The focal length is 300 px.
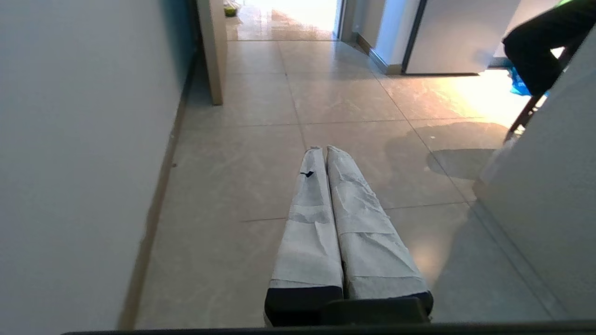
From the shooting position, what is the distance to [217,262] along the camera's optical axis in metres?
0.968

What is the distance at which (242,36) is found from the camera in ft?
8.147

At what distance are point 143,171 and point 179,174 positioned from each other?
268 mm

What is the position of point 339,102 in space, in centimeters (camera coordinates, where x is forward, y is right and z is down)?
(176.9, 24.6, -40.3)

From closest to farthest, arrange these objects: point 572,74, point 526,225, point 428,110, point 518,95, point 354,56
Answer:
point 572,74 < point 526,225 < point 428,110 < point 518,95 < point 354,56

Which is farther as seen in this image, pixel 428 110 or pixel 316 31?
pixel 316 31

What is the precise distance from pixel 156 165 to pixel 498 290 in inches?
48.98

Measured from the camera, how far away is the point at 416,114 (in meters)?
1.718

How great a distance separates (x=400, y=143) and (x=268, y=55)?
1257 millimetres

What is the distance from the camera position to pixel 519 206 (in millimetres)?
1049

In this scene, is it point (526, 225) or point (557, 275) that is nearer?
point (557, 275)

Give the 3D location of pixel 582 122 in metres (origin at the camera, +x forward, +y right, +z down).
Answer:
(0.830, 0.790, -0.136)

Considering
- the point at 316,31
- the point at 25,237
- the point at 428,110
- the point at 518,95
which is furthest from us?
the point at 316,31

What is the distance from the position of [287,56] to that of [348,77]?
504 mm

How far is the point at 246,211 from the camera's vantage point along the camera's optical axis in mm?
1127

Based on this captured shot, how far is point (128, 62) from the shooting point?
0.901 m

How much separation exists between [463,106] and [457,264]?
1.166 m

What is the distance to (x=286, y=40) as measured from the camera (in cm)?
248.0

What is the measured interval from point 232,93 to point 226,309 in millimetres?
1264

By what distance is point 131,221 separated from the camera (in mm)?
861

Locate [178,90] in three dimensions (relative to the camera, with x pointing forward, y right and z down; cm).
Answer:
(154.0, -61.1, -41.1)

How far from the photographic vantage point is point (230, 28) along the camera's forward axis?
2.617 m

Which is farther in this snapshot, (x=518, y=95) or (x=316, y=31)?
(x=316, y=31)
